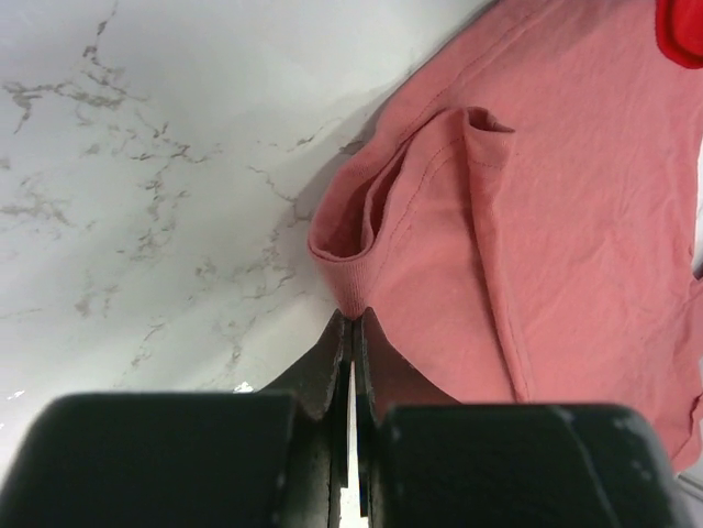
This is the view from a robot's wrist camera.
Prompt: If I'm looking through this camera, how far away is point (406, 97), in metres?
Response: Roughly 0.167 metres

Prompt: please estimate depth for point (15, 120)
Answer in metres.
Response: Roughly 0.101 metres

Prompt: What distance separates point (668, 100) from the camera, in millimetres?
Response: Roughly 312 millimetres

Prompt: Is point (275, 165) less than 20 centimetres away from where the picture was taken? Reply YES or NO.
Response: YES

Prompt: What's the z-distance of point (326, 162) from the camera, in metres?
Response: Roughly 0.156 metres

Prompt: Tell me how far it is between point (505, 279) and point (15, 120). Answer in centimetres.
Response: Roughly 21.5 centimetres

